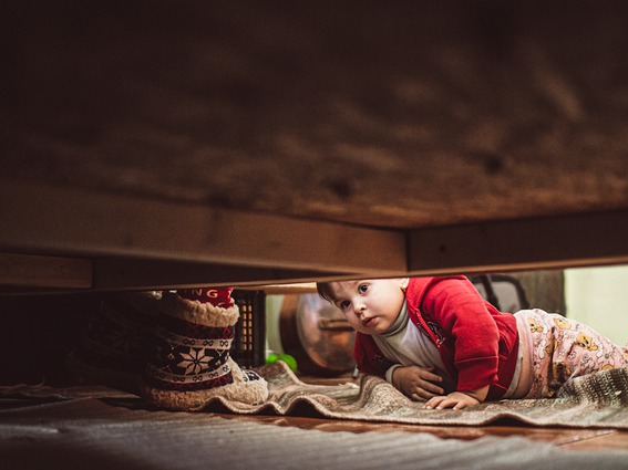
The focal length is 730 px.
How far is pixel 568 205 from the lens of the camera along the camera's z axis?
0.78 meters

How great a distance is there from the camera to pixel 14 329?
201cm

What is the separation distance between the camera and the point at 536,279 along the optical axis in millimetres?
3397

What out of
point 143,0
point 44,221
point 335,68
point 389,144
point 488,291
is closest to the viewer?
point 143,0

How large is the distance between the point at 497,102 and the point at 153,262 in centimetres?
87

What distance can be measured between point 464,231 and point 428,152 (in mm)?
361

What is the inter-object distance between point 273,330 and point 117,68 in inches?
118

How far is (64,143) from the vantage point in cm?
54

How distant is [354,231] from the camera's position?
37.1 inches

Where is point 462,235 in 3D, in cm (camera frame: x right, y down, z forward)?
(19, 0, 93)

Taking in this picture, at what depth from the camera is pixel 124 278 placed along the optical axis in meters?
1.33

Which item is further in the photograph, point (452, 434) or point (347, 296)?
point (347, 296)

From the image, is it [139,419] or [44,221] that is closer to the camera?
[44,221]

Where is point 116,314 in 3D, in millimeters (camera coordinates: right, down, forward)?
(-444, 180, 1653)

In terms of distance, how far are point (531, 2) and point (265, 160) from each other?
0.29 meters

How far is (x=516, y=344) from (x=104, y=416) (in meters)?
0.83

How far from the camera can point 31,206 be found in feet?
2.23

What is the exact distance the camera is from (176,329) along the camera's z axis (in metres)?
1.42

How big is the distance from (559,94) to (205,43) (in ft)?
0.74

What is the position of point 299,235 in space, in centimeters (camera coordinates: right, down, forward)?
(-2, 0, 89)

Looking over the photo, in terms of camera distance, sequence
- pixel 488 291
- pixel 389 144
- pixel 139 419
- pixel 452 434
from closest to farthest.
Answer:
pixel 389 144
pixel 452 434
pixel 139 419
pixel 488 291

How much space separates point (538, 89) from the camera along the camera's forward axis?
0.45m
